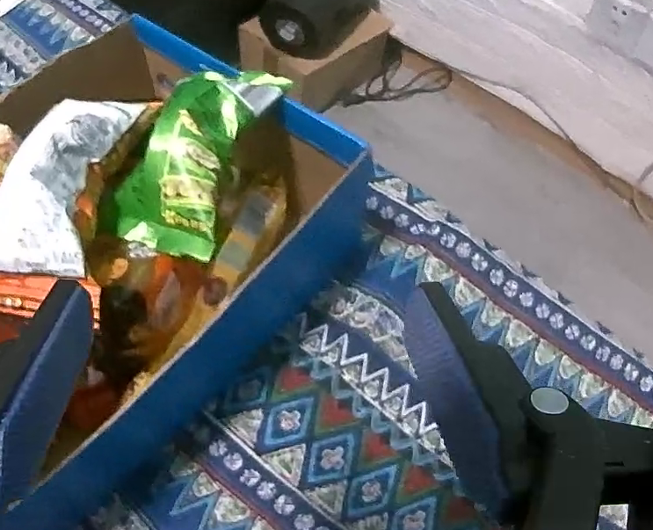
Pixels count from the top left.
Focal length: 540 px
1. Would the box @ <324, 236> be farther from the viewpoint than the surface at <376, 57>?
No.
2. Estimate how far from the lens the tabletop @ <360, 465> is. Answer in inches.
12.7 inches.
3. What is the true 3D distance from the box @ <324, 236> to the surface at <201, 438> (inches)?
5.7 inches.
4. In this picture, how far from the camera is the surface at <512, 280> (inches)?
14.5 inches.
5. Estimate the camera's range to the surface at <597, 56>. Answer in inches.
28.7 inches.
6. the depth at the surface at <202, 489> (inches)?
11.6 inches.
7. Which is the closer of the two, the surface at <201, 438> or the surface at <489, 156>?
The surface at <201, 438>.
